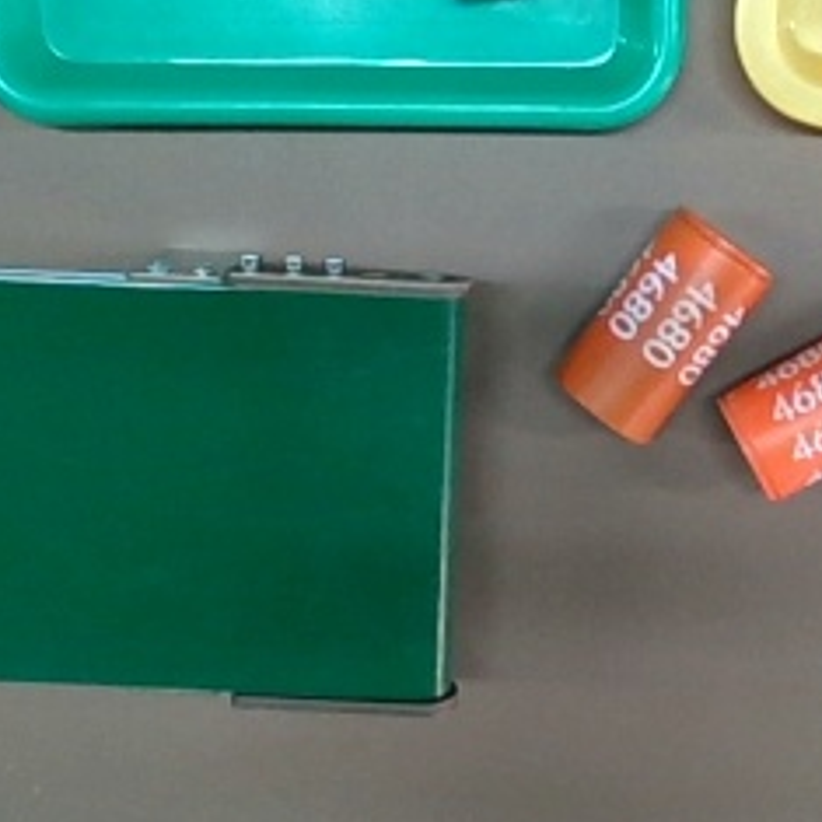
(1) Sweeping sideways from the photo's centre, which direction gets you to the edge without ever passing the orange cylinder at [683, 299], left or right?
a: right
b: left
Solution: b: left
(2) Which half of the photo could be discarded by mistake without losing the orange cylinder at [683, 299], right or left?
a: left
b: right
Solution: a: left
